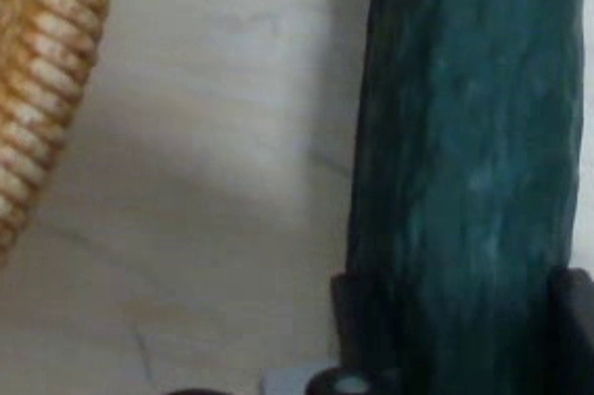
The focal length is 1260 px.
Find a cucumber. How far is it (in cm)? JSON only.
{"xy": [482, 97], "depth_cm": 18.9}
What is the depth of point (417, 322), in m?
0.19
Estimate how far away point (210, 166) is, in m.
0.23
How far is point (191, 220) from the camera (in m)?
0.23
